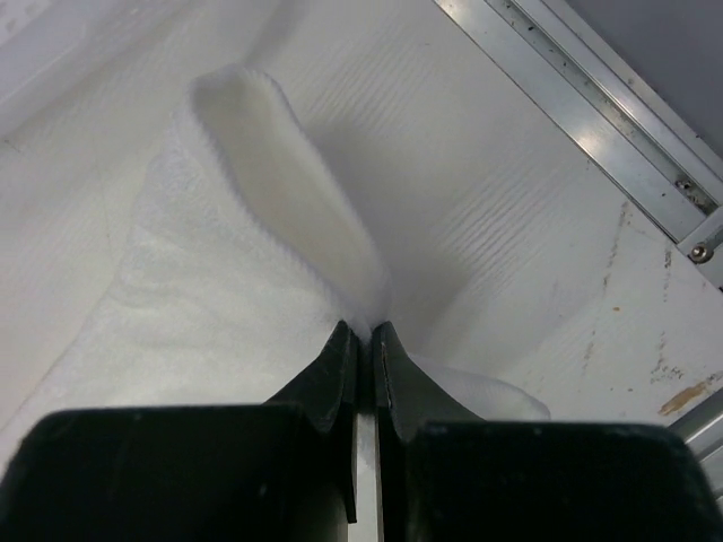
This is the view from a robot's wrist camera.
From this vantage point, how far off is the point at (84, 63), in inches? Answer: Estimated at 9.7 inches.
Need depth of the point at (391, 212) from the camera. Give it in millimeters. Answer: About 261 millimeters from the camera.
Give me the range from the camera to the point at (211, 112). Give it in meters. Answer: I'd say 0.194 meters.
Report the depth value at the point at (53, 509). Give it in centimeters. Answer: It's roughly 3.0 centimeters from the lens.
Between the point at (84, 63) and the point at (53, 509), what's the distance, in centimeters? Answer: Around 29.2 centimeters.
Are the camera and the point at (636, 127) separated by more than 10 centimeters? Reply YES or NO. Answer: YES
